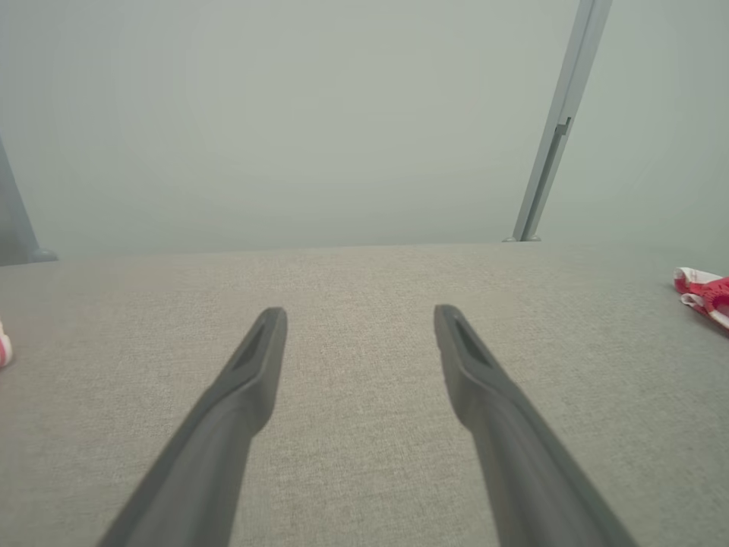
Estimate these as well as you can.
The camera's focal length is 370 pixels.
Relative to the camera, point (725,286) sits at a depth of 0.362m.
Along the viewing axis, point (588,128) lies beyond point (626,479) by 0.540m.
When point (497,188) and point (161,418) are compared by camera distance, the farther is point (497,188).
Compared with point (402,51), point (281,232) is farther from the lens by 0.104m.
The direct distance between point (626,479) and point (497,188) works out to 0.633m.
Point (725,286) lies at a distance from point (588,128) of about 0.503m.
